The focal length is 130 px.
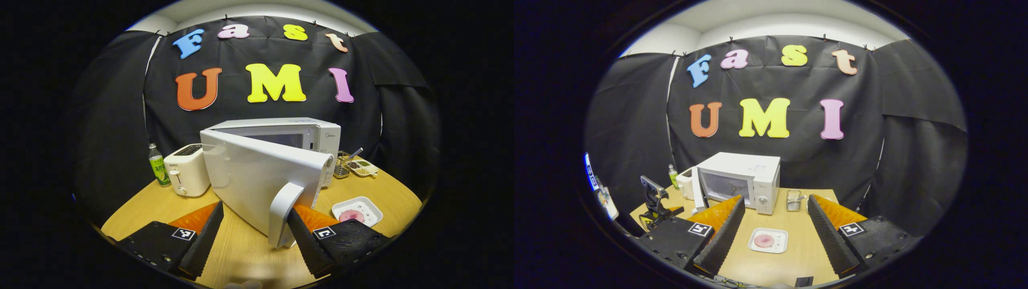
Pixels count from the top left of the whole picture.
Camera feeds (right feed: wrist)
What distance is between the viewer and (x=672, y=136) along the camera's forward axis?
0.885 metres

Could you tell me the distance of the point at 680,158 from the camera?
94.5 centimetres

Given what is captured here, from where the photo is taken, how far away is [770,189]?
0.496m

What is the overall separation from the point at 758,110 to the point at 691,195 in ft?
2.451

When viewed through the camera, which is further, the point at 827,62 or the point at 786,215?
the point at 827,62

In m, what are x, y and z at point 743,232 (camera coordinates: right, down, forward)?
(-0.121, 0.412, 0.435)

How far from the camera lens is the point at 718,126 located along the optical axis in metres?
0.885

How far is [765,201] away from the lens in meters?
0.528

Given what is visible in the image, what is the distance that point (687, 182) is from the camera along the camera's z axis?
21.17 inches

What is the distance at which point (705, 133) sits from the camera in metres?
0.887

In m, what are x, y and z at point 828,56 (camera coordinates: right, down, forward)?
(0.425, -0.766, 0.654)

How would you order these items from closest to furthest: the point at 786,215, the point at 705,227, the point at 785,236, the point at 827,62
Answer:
the point at 705,227 → the point at 785,236 → the point at 786,215 → the point at 827,62

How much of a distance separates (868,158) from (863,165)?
0.072 metres

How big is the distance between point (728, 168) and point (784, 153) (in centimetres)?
43.2

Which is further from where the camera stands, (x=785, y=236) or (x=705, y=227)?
(x=785, y=236)

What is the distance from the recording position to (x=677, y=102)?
0.807 meters

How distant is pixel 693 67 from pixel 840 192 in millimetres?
1686
